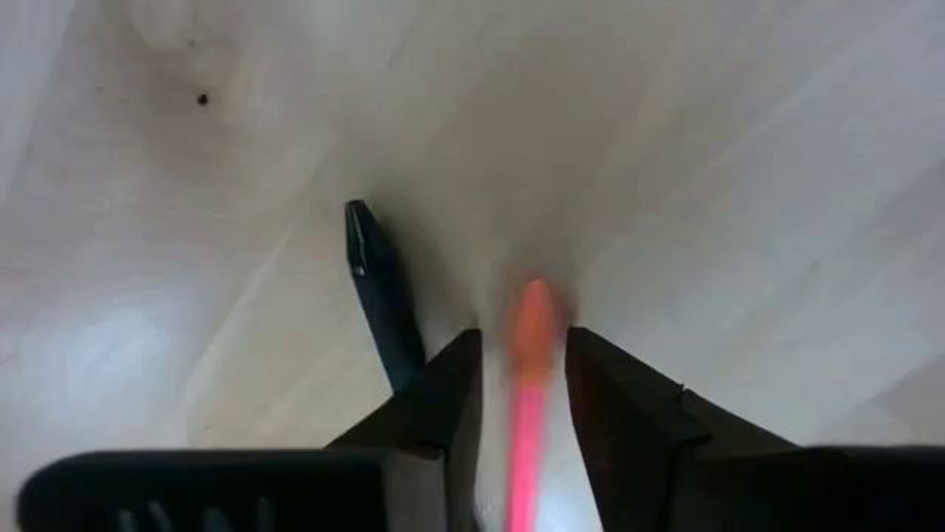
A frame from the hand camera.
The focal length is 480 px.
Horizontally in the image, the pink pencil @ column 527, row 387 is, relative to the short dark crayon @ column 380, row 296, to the right.
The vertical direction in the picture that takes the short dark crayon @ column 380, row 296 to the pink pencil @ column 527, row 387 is down.
